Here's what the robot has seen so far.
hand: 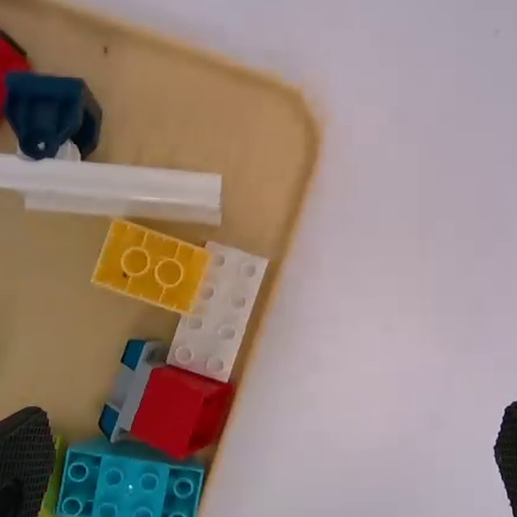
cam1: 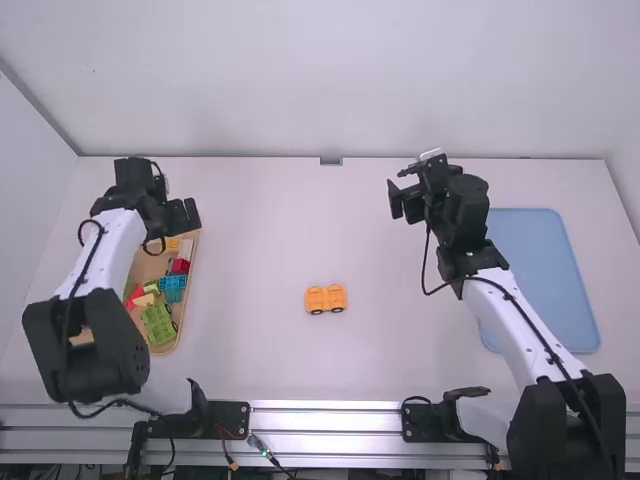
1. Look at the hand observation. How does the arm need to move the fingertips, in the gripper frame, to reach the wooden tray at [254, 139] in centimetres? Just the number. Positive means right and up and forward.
[-1.1, 2.4, 17.5]
